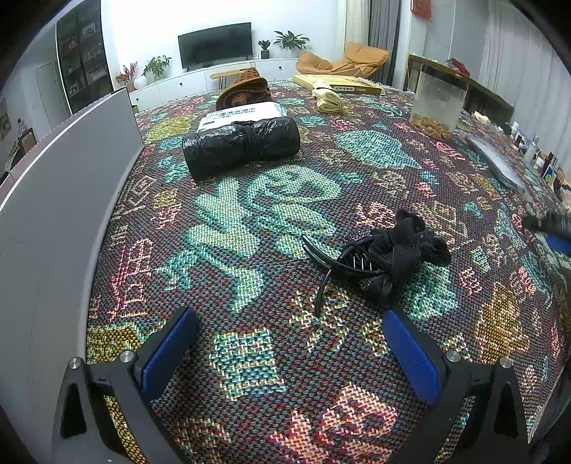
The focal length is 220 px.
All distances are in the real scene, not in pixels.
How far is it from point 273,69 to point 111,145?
2.671 meters

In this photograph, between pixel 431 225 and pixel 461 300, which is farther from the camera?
pixel 431 225

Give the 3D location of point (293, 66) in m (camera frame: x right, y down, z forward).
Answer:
(0.055, -2.134, 1.992)

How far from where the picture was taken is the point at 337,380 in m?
0.090

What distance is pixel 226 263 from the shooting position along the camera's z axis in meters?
0.130

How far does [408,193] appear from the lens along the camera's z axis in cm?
17.5

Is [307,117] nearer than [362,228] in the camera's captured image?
No

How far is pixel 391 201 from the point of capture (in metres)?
0.167

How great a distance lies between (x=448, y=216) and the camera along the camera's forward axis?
15.7cm

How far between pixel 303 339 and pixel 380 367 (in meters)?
0.044

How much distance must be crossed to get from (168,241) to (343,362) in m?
0.136

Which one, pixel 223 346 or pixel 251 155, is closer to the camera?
pixel 223 346

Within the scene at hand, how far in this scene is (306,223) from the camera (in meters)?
0.151

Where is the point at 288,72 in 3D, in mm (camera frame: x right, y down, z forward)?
(-5, -2063, 2027)

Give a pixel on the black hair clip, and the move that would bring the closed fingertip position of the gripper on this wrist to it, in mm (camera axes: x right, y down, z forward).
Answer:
(378,261), offset (46, -27, -25)

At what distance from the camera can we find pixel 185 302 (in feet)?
0.375

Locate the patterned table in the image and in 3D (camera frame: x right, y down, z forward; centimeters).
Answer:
[250, 357], at (-1.9, 5.5, 9.7)

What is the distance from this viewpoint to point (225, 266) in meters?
0.130

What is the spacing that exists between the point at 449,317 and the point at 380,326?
50 mm
